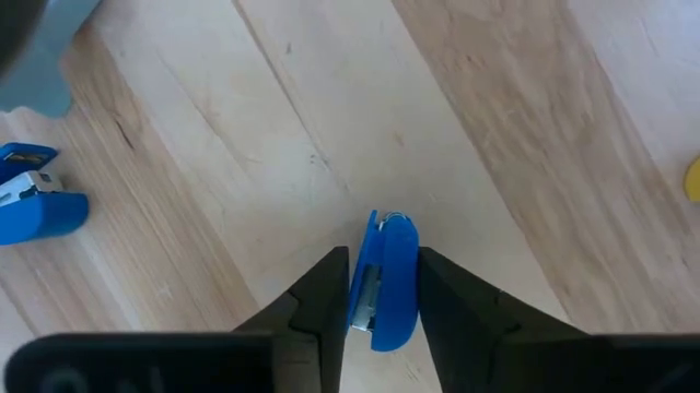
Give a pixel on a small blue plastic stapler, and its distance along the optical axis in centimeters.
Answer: [383, 277], 9.6 cm
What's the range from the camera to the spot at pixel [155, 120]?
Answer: 11.7 cm.
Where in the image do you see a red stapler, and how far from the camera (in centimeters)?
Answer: Not in this picture.
